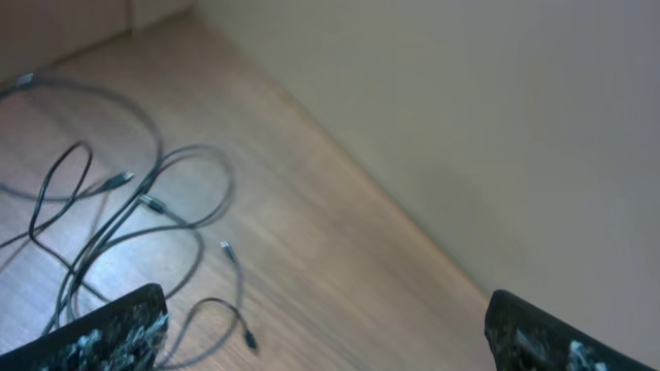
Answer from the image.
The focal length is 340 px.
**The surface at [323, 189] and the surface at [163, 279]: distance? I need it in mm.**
256 millimetres

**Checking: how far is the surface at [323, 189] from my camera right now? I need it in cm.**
53.5 centimetres

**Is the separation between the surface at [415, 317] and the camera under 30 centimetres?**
no

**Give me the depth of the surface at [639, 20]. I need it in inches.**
10.0 inches

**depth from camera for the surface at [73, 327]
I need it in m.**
0.066 metres

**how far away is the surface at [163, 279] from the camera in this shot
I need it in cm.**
40.2 centimetres

